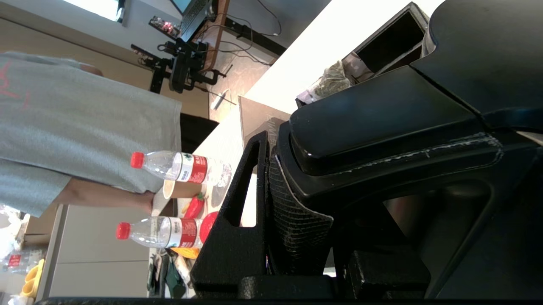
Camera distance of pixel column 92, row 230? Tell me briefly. Pixel column 92, row 230 appears at a camera distance of 180.0 cm.
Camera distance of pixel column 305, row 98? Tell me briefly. Pixel column 305, row 98 appears at a camera distance of 34.9 cm.
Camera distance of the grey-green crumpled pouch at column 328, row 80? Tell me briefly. The grey-green crumpled pouch at column 328, row 80 appears at a camera distance of 29.4 cm.
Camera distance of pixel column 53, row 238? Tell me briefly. Pixel column 53, row 238 appears at a camera distance of 164.8 cm.
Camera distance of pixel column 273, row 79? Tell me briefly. Pixel column 273, row 79 appears at a camera distance of 57.0 cm.
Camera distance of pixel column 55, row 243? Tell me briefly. Pixel column 55, row 243 appears at a camera distance of 165.2 cm.
